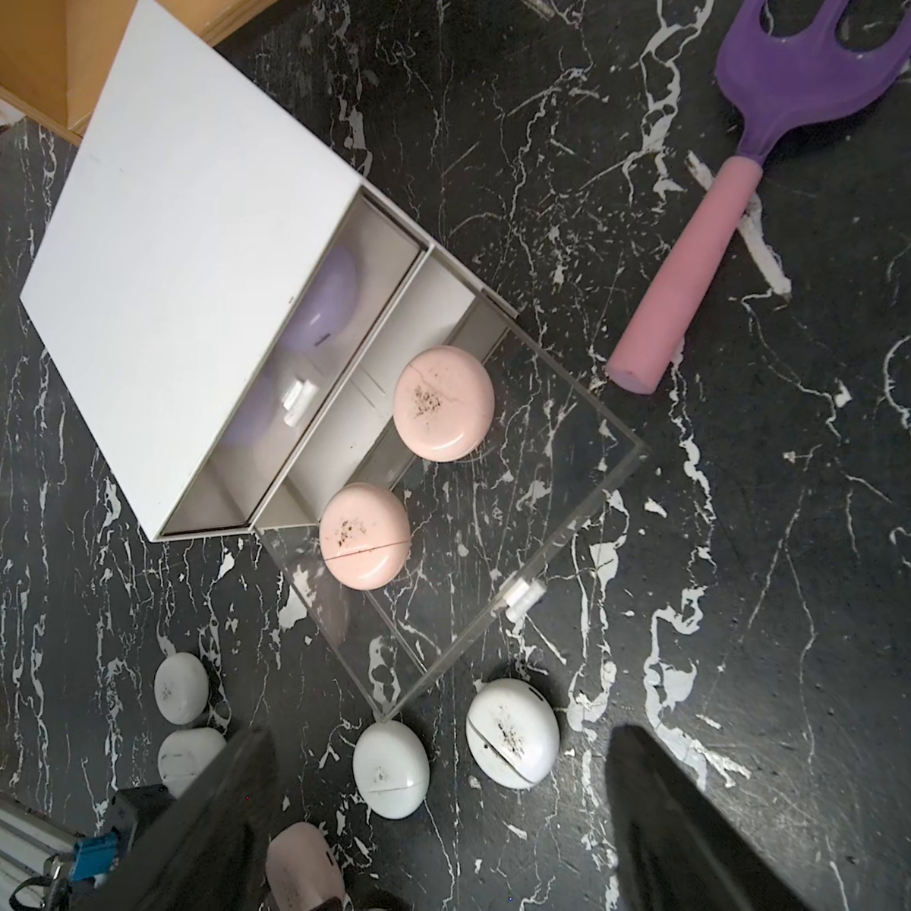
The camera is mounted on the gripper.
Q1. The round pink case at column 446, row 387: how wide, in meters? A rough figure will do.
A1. 0.05m

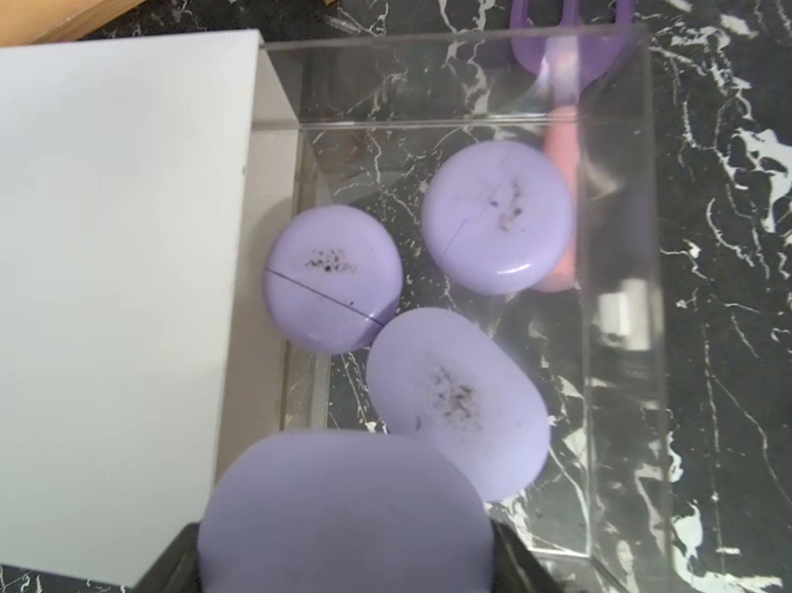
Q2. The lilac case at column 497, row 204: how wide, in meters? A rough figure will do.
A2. 0.04m

